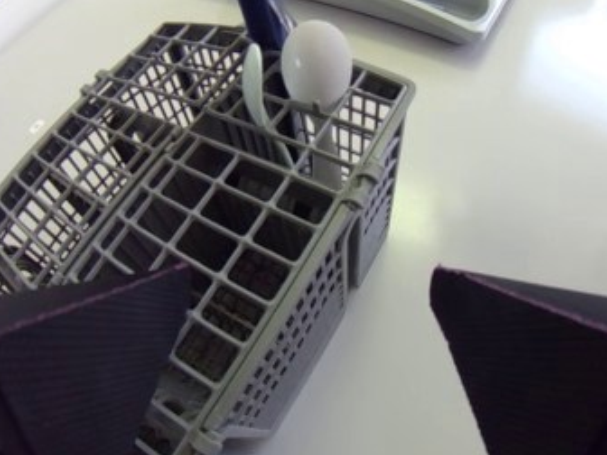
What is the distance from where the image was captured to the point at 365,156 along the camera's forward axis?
0.14 metres

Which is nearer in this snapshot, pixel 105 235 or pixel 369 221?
pixel 105 235

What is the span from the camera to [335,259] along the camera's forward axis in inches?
6.18

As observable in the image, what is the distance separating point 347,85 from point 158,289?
111mm

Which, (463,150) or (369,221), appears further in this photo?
(463,150)

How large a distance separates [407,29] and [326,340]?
0.31 meters

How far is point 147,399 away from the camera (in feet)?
0.27

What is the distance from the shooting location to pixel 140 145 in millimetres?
154

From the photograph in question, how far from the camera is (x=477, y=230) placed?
252mm

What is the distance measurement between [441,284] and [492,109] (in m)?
0.26

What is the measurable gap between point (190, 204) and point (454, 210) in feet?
0.59

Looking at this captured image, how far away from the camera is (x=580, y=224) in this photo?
9.55 inches

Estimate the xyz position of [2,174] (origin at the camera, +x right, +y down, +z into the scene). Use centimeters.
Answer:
(-30.3, -4.3, 32.9)

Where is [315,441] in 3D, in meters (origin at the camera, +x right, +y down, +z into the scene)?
(0.006, 0.117, 0.201)

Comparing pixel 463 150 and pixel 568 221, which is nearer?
pixel 568 221

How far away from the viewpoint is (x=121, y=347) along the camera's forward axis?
7.5cm

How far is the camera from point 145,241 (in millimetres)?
137
